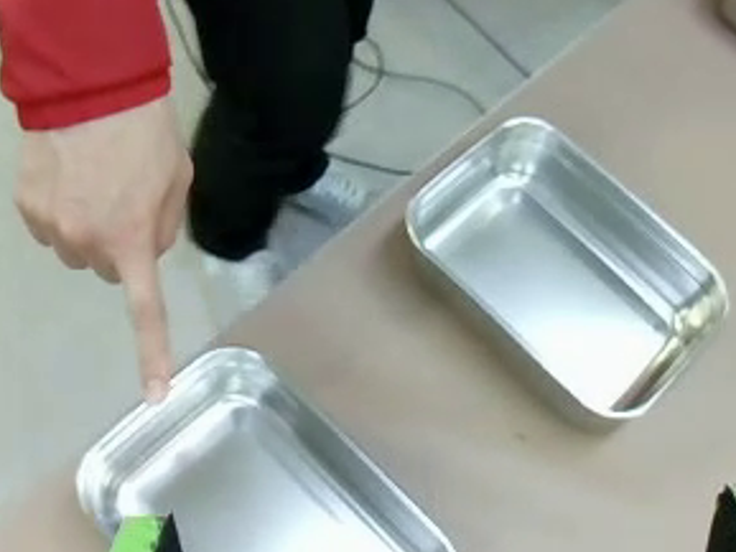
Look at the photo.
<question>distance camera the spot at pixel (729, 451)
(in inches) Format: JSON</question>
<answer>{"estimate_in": 21.6}</answer>
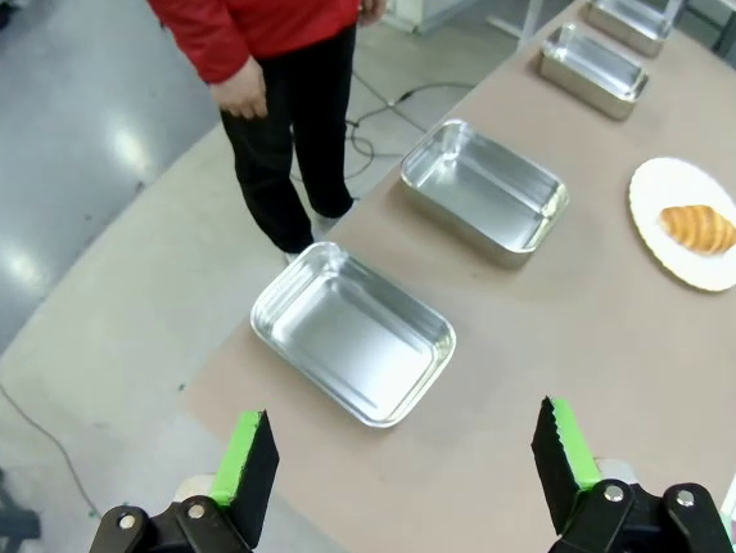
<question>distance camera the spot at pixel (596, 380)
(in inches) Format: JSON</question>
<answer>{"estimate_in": 18.7}</answer>
